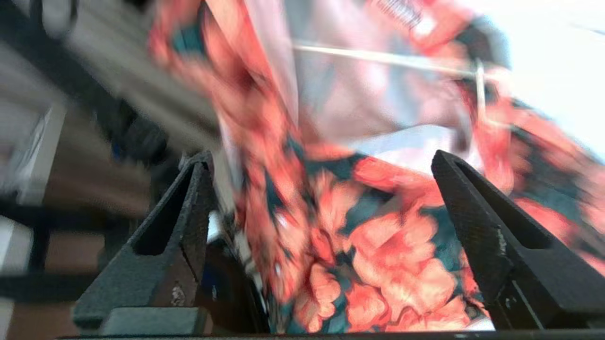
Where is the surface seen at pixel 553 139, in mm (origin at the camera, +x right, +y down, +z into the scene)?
(263, -34, 317)

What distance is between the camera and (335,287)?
0.414m

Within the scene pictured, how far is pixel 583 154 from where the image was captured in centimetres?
30.2

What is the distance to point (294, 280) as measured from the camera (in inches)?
17.12

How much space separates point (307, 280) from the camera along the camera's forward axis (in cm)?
43.4

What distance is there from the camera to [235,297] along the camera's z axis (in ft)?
1.738

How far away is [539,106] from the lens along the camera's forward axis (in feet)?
1.089

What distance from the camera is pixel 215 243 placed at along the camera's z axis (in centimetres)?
59.9

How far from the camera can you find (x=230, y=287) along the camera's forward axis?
54.0 cm

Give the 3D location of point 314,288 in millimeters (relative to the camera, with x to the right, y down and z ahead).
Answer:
(15, 163, 423)

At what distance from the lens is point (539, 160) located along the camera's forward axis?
321mm
